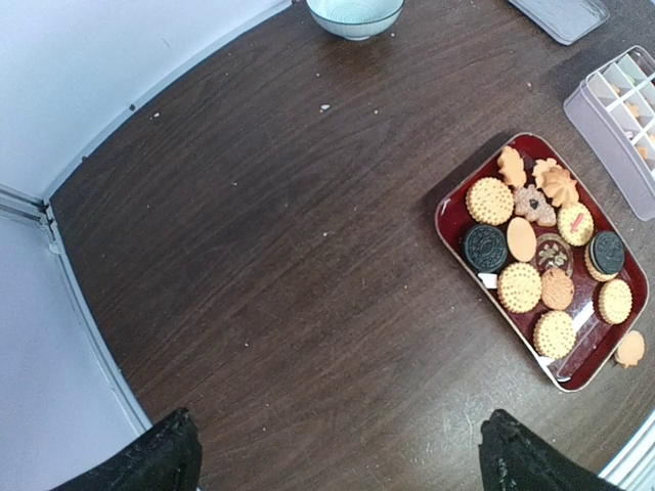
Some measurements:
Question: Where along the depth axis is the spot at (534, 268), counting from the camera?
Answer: 30.4 centimetres

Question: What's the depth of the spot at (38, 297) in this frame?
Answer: 31.9 centimetres

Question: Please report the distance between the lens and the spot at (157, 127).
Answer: 36.7 centimetres

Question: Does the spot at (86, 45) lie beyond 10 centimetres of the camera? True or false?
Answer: true

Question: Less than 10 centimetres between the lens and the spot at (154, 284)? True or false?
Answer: false

